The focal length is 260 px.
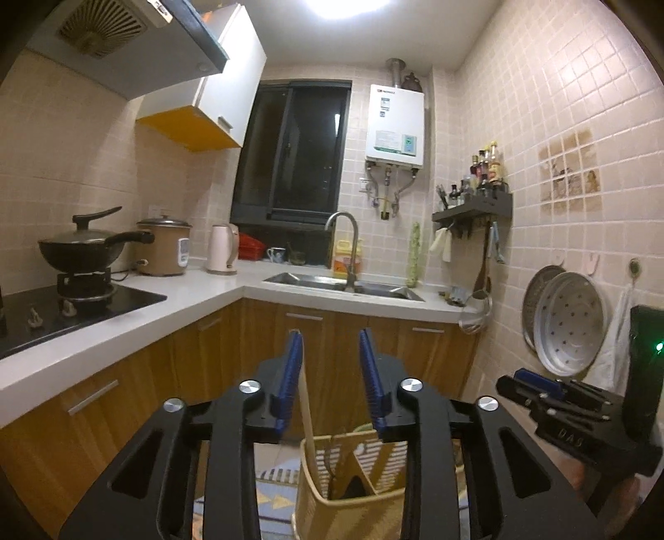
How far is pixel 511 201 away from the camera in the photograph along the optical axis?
2.601 feet

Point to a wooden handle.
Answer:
[306,417]

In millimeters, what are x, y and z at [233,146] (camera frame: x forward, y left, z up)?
(1213, 546, 717)

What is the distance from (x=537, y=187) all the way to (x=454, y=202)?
45.1 centimetres

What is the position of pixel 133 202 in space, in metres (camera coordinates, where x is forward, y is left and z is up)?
(0.875, 0.909, 0.336)

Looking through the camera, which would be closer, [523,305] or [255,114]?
[523,305]

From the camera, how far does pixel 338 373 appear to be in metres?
1.017

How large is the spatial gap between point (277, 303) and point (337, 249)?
24.09 inches

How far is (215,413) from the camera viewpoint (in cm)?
6.4

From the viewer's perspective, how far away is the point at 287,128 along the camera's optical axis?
1529mm

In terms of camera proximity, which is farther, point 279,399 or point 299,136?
point 299,136

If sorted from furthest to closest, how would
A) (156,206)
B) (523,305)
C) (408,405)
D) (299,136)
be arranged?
(299,136) > (156,206) > (523,305) > (408,405)

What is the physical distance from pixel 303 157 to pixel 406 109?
2.409 feet

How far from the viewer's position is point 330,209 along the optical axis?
5.146ft

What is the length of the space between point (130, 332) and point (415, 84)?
197.4 cm

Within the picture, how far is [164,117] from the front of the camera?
0.769m

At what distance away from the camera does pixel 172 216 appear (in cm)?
119.0

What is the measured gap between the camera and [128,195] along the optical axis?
829mm
